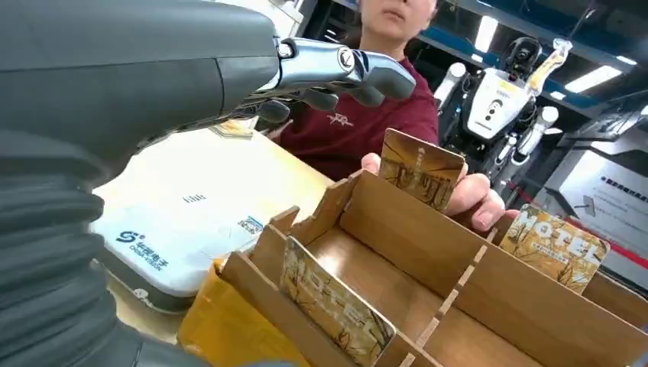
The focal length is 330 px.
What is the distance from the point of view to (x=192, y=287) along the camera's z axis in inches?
7.37

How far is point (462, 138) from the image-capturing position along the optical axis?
1.696 metres

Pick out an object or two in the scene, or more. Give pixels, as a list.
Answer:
- gold hotel card (334, 301)
- box (458, 290)
- reader (183, 229)
